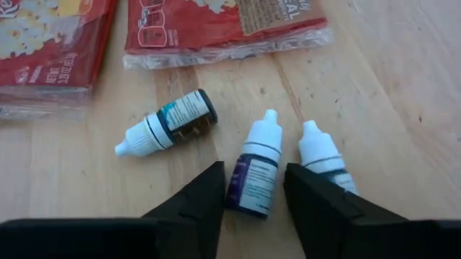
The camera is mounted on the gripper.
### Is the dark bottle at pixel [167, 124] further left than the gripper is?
Yep

